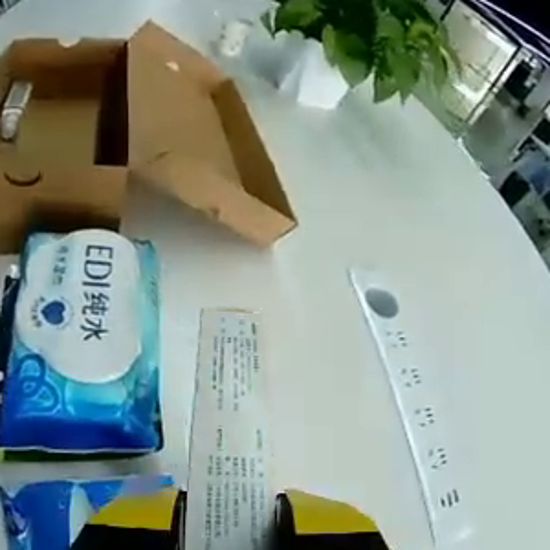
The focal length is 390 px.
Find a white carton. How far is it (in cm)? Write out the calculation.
Location: (230, 444)
Endpoints: (190, 450), (269, 452)
Size in pixels = √((269 - 190)² + (452 - 450)²) = 79 px
Actual size ≈ 2.5 cm
Depth = focal length · actual size / size in pixels = 390 · 2.5 / 79 = 12.3 cm
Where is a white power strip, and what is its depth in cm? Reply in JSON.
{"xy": [411, 400], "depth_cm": 33.2}
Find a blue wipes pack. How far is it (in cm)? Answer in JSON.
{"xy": [79, 340], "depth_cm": 19.7}
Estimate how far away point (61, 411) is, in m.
0.188
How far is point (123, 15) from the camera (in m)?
0.695
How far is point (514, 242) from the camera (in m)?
0.636
